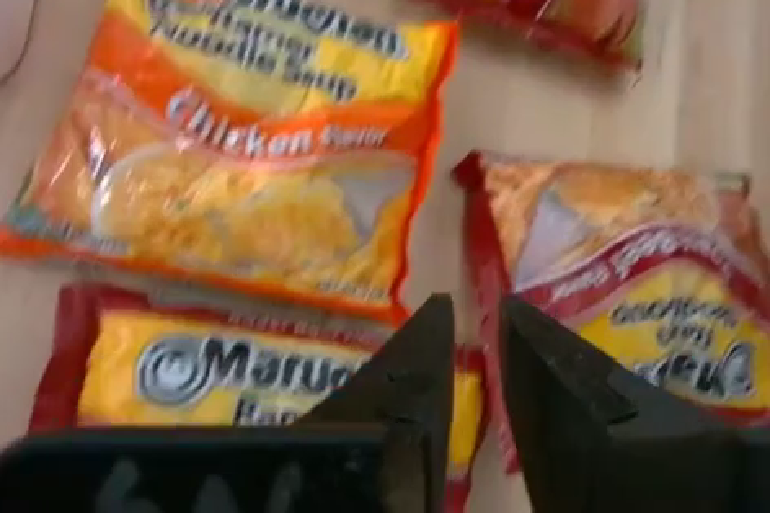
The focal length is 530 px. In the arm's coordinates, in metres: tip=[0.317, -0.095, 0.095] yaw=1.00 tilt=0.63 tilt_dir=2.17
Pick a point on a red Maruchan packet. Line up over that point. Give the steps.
Red Maruchan packet: pixel (625, 245)
Spot straight below the gripper: (385, 328)
Error right in the image: about 0.083 m
Error up in the image: about 0.030 m
Image right, in the arm's axes = (cos(yaw), sin(yaw)) = (cos(1.00), sin(1.00)) = (0.540, 0.841)
Image up, in the arm's axes = (-sin(yaw), cos(yaw)) = (-0.841, 0.540)
Move = error right * image right + error up * image up = 0.083 * (0.540, 0.841) + 0.030 * (-0.841, 0.540) = (0.020, 0.086) m
Goal = tip + move = (0.317, -0.095) + (0.020, 0.086) = (0.337, -0.009) m
Length of the move = sqrt(0.020^2 + 0.086^2) = 0.088 m
Lined up already (within 0.02 m)? 0.088 >= 0.02, so no
